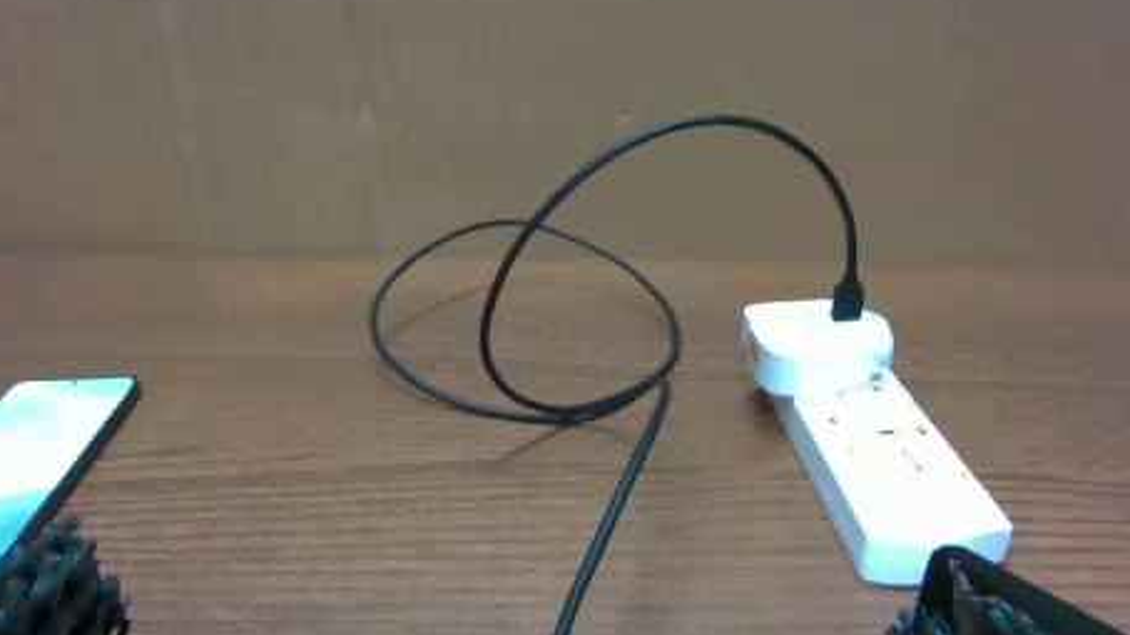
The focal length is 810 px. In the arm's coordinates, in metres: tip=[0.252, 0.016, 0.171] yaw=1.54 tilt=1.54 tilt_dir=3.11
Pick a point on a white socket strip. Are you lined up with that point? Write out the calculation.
White socket strip: at (869, 434)
Where the gripper would land if lowered vertically: below the image
Error right in the image ≈ 0.155 m
Error up in the image ≈ 0.241 m
Image right, in the arm's axes = (cos(yaw), sin(yaw)) = (cos(1.54), sin(1.54)) = (0.031, 1.000)
Image up, in the arm's axes = (-sin(yaw), cos(yaw)) = (-1.000, 0.031)
Move = error right × image right + error up × image up = 0.155 × (0.031, 1.000) + 0.241 × (-1.000, 0.031) = (-0.236, 0.162) m
Target = tip + move = (0.252, 0.016) + (-0.236, 0.162) = (0.016, 0.178) m
Distance to move = √((-0.236)² + 0.162²) = 0.286 m
Lined up (within 0.02 m)? 0.286 ≥ 0.02, so no
